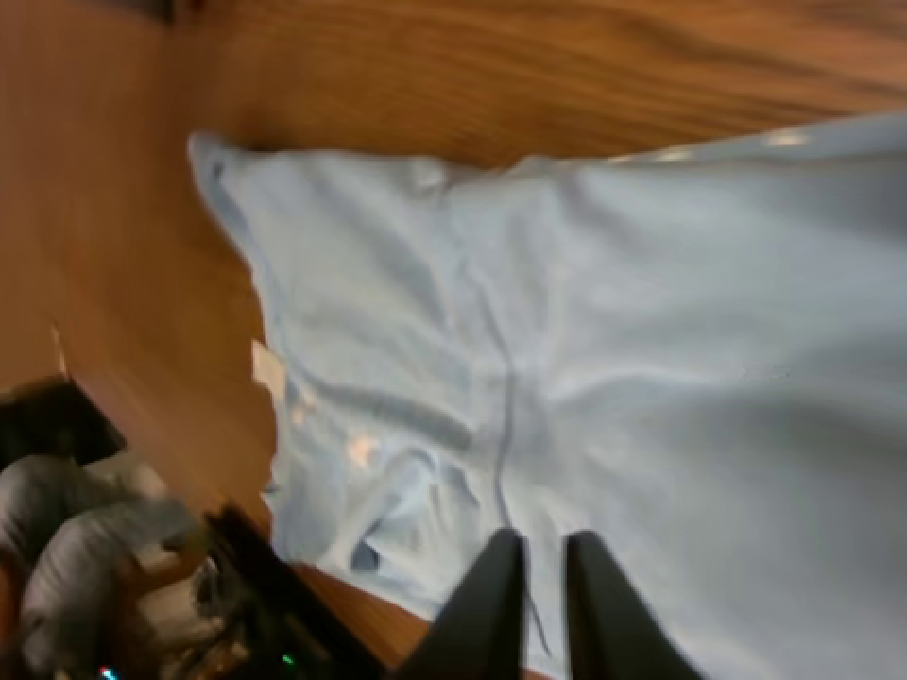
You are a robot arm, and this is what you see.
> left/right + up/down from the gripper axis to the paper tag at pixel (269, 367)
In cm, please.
left by 16.8 centimetres, down by 9.9 centimetres
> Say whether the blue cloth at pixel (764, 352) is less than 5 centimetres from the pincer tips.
no
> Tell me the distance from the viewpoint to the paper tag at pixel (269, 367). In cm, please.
roughly 37.1 centimetres
